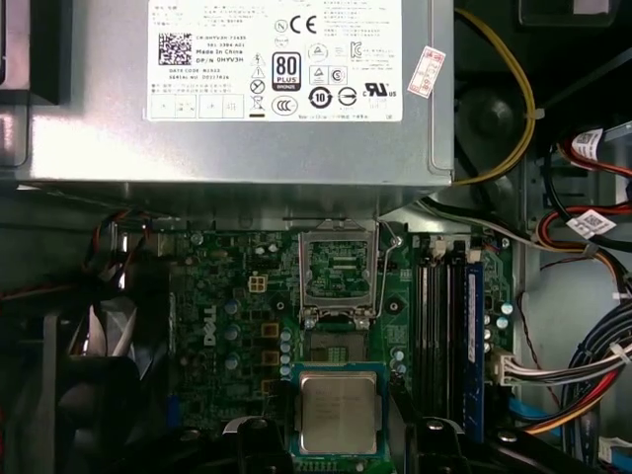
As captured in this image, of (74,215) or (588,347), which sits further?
(588,347)

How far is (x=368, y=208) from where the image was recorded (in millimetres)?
195

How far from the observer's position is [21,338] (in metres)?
0.117

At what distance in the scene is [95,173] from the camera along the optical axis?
0.385ft

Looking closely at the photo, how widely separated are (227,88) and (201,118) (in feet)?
0.039

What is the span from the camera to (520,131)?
0.894 feet

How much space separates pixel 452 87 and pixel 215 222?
18.5 centimetres

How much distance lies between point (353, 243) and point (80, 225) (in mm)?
156

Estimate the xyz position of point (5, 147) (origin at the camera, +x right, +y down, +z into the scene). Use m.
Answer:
(-0.093, -0.028, 0.116)

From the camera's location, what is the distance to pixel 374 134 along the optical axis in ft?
0.390

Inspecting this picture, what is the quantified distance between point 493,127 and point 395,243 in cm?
11.0

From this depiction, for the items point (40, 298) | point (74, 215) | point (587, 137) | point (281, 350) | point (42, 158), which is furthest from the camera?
point (281, 350)

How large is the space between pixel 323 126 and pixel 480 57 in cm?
17.7

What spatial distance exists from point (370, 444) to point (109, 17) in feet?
0.567

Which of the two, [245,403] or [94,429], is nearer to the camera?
[94,429]

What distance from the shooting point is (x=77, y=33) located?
0.117 m

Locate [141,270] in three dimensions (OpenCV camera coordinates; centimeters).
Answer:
(-9.9, 1.6, 22.1)

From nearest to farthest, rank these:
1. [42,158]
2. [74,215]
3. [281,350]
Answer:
[42,158], [74,215], [281,350]

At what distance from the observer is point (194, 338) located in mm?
258

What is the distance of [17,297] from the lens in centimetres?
13.7

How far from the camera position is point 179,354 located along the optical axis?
257mm

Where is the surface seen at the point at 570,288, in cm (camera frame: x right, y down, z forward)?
(18.0, 3.3, 27.4)
